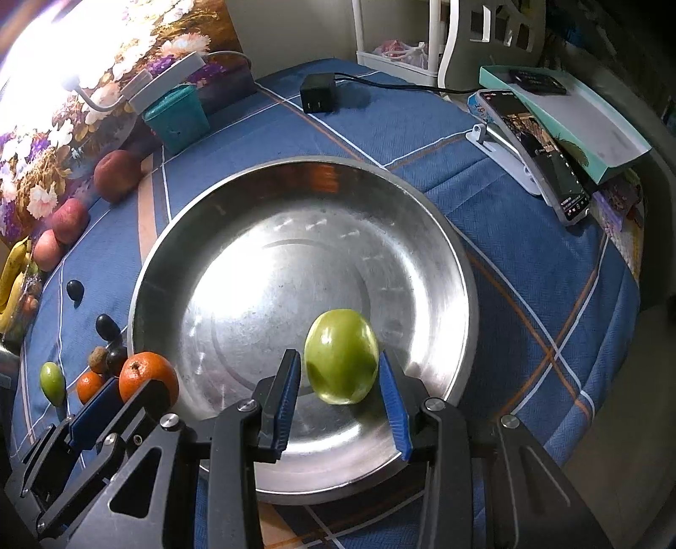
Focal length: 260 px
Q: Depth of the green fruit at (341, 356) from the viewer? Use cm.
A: 11.4
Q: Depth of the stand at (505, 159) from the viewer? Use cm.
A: 21.0
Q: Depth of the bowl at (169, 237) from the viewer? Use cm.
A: 17.3
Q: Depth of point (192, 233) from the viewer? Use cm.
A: 18.4
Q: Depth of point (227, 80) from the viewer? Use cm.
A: 29.0
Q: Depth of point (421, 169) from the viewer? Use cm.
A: 21.2
